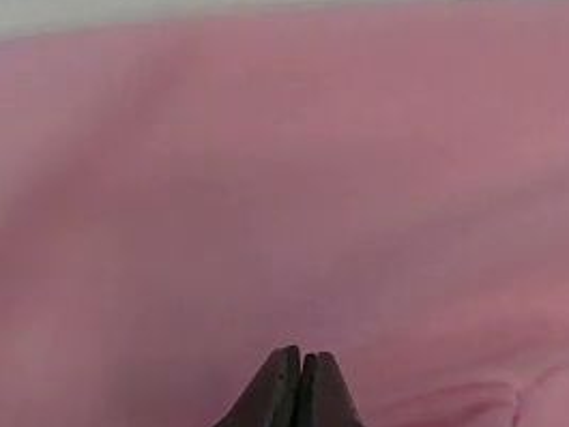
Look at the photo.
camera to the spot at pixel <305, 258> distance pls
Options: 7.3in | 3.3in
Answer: 7.3in
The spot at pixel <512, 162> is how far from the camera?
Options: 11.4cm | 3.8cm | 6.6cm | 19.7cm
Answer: 19.7cm
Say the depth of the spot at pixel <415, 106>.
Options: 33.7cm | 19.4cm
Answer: 19.4cm
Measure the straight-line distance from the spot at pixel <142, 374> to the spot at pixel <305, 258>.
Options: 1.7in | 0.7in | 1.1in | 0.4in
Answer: 1.7in
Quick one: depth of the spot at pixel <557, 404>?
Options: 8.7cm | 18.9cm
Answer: 18.9cm
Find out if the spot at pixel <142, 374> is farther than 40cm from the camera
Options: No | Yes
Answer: No
